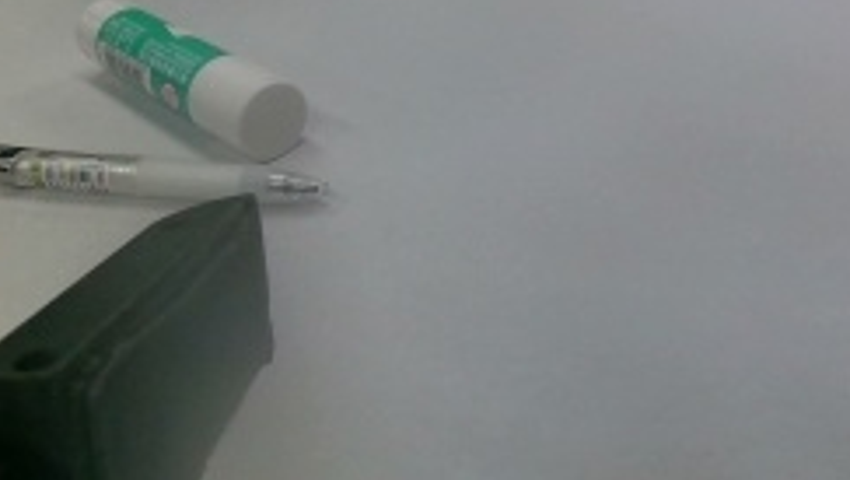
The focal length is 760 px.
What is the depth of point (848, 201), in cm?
22.3
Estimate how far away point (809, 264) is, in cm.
20.1
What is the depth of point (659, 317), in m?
0.186
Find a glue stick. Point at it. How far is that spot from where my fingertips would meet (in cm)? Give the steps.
Where the fingertips would meet: pixel (601, 218), depth ≈ 11.2 cm
Glue stick: pixel (239, 103), depth ≈ 22.0 cm
Ahead = object depth − fingertip depth = 22.0 − 11.2 = 10.8 cm
Right of the fingertips ≈ -9.6 cm
Down from the fingertips ≈ -2.7 cm
Distance = √(ahead² + right² + down²) = √(10.8² + (-9.6)² + (-2.7)²) = 14.7 cm
